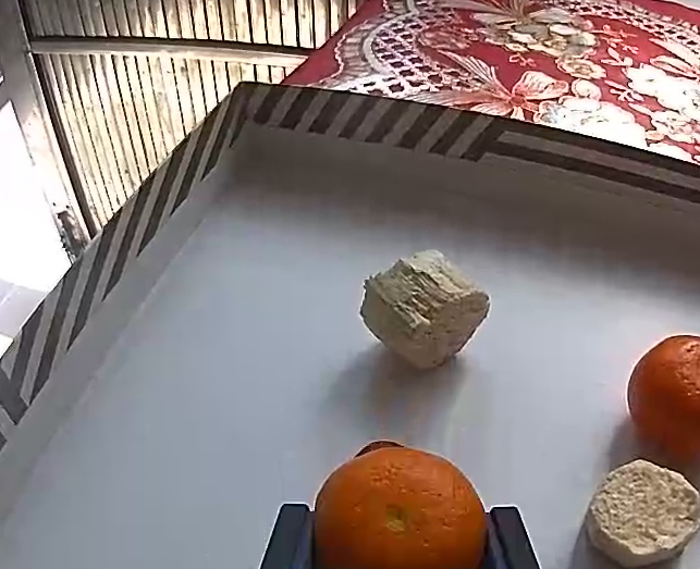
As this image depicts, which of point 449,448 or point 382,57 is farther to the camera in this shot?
point 382,57

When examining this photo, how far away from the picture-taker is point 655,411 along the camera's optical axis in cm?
15.5

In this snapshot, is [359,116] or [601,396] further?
[359,116]

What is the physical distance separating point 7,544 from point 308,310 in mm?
113

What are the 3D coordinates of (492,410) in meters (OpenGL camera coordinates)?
(0.039, -0.034, -0.179)

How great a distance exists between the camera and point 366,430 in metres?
0.18

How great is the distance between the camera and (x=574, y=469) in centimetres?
16.5

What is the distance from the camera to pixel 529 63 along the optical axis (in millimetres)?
329

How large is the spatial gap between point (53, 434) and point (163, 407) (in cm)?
3.3

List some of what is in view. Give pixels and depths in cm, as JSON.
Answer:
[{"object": "white tray", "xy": [514, 182], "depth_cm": 23.4}]

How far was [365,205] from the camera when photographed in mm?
240

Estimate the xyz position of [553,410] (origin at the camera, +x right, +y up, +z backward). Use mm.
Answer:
(57, -35, -178)

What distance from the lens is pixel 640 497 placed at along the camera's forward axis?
0.465ft

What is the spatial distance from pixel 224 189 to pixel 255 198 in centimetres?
1.2

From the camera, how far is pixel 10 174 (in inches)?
66.70

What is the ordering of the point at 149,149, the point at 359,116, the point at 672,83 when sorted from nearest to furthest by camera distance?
the point at 359,116 < the point at 672,83 < the point at 149,149

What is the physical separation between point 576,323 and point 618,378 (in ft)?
0.08

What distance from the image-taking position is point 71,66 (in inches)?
38.01
